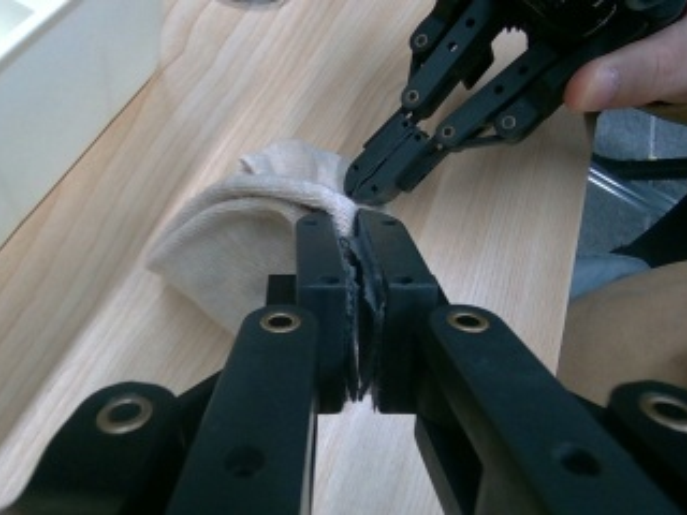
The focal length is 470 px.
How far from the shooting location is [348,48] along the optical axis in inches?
10.26

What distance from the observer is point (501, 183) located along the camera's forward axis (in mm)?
256

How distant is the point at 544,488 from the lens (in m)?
0.048

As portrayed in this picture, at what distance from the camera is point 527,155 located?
10.64 inches

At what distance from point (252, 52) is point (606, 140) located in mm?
1391

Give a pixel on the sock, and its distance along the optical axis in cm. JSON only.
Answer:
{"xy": [230, 219], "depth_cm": 13.9}

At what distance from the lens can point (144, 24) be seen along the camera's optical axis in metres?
0.178

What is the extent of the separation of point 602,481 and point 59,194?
19.7cm

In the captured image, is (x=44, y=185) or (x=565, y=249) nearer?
(x=44, y=185)

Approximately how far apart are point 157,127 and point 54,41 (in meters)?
0.074

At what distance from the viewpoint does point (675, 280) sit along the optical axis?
0.263 meters

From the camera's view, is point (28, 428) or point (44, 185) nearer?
point (28, 428)

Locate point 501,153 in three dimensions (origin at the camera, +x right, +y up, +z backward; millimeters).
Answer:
(87, 58, -265)

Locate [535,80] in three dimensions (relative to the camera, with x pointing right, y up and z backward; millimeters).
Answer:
(71, 66, -177)

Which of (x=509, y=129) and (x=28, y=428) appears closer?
(x=28, y=428)

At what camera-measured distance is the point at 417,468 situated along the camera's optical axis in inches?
7.16

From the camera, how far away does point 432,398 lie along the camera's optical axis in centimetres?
8.0
